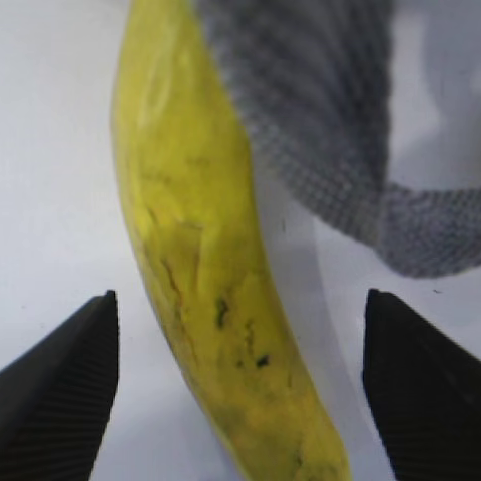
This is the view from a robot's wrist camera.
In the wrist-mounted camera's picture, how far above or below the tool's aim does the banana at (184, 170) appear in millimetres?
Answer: Offset is 37 mm up.
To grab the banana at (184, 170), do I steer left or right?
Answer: Looks like left.
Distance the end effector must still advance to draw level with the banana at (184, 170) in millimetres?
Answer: Close to 10 mm.
